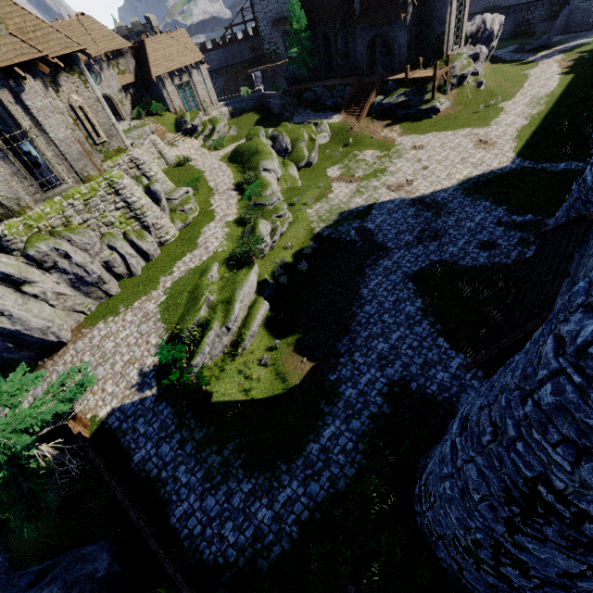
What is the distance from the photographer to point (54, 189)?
16812 mm

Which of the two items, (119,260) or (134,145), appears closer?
(119,260)

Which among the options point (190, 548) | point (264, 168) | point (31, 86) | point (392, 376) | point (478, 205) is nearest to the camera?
point (190, 548)

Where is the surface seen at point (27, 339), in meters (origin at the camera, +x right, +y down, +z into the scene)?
(-13.77, 2.20, 15.17)

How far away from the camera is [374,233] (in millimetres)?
20281

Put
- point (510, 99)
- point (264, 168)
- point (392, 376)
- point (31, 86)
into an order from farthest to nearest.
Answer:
point (510, 99) > point (264, 168) > point (31, 86) > point (392, 376)

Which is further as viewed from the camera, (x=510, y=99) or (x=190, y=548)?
(x=510, y=99)

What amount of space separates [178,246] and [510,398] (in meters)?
20.3

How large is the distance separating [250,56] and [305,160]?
4270cm

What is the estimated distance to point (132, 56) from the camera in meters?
33.8

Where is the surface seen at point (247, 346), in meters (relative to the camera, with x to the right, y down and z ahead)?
(-2.49, 2.59, 15.18)

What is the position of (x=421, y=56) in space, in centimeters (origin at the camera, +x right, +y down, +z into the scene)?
(1430, -2760, 3403)

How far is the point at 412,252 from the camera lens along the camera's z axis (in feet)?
60.3

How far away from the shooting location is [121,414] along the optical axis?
13188 millimetres

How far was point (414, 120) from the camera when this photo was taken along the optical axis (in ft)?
104

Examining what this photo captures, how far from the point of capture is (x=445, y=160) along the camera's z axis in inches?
986

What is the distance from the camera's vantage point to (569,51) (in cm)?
3881

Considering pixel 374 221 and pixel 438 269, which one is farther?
pixel 374 221

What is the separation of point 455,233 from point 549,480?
17614 mm

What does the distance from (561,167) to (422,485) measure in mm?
24413

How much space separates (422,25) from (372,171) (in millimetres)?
20365

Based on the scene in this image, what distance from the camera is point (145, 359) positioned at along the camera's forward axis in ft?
47.2

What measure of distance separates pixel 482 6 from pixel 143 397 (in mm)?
79451
